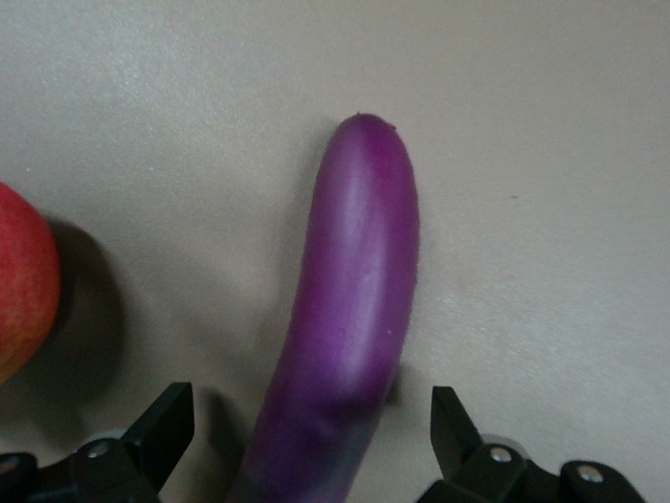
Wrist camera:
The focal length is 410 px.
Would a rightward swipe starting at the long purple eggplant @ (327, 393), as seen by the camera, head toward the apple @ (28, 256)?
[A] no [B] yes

[A] no

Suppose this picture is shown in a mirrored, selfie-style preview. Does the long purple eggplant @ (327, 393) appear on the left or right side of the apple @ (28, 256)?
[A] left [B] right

[A] left

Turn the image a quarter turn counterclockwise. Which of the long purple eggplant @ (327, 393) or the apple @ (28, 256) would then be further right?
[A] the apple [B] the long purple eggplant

[B] the long purple eggplant

